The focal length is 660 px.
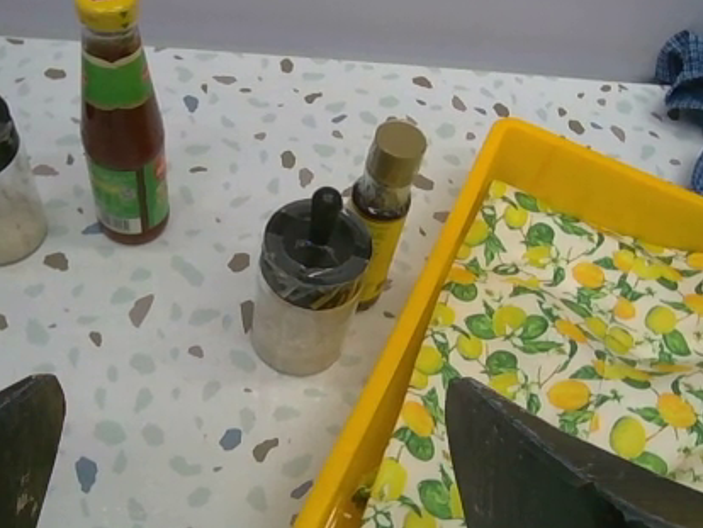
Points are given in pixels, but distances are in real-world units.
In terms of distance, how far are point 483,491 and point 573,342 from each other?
0.33m

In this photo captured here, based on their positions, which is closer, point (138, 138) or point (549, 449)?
point (549, 449)

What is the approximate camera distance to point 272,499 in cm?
39.0

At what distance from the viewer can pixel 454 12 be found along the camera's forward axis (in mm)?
652

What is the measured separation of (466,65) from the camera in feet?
2.30

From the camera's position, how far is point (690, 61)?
0.68m

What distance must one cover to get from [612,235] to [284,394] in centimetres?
29.2

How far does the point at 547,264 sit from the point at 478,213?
0.212ft

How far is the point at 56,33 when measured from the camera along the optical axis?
0.62m

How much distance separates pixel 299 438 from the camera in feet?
1.36

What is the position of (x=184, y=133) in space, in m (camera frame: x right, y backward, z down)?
(-0.141, -0.549, -0.110)

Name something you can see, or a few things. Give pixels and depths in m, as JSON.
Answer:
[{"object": "green red-labelled bottle", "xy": [121, 111], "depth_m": 0.379}, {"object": "slim amber bottle", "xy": [381, 204], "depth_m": 0.391}]

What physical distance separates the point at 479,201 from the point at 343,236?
17.4 centimetres

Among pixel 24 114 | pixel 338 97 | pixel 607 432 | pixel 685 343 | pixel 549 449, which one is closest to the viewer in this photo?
pixel 549 449

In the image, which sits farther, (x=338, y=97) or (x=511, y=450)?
(x=338, y=97)

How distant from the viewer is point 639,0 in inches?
26.03

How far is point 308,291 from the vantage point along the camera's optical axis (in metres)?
0.36

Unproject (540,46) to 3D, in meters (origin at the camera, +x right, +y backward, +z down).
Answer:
(0.189, -0.693, -0.219)
